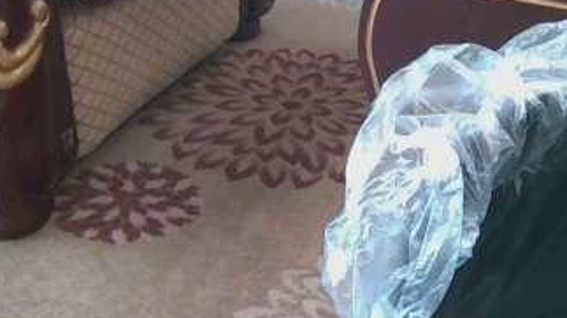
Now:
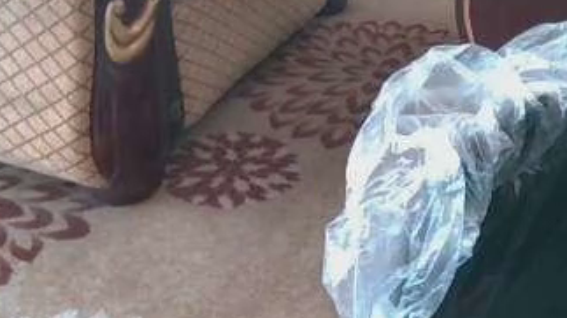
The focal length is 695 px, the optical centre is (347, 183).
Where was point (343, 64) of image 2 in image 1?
[253, 92]
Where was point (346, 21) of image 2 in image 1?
[258, 49]
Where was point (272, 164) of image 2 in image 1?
[173, 196]
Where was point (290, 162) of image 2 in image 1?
[191, 195]
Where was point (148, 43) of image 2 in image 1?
[34, 67]
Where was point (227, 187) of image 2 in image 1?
[122, 220]
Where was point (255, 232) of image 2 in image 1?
[148, 270]
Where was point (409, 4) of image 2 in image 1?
[324, 33]
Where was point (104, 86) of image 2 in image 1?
out of view
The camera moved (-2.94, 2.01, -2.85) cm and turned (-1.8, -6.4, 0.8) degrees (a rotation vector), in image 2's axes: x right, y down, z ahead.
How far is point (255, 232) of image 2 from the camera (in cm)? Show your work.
Match in image 1: (148, 270)
Lens distortion: small
Without the rotation = (148, 270) rotated by (1.8, 6.4, -0.8) degrees = (231, 248)
Disparity in x = 231 - 255 = -24 px
Pixels from centre = 231 - 347 = -116 px
Depth = (focal length · move right - pixels from centre · move ahead) / disparity = (695 · (-2.94) - (-116) · (-2.85)) / (-24) = (-2043.3 - 330.6) / (-24) = -2373.9 / (-24) = 98.9 cm
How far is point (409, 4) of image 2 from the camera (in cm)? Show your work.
Match in image 1: (324, 33)
Lens distortion: small
Without the rotation = (324, 33) rotated by (1.8, 6.4, -0.8) degrees = (400, 9)
Disparity in x = 400 - 409 = -9 px, too small to triangulate
Depth by eye ≈ 178.3 cm
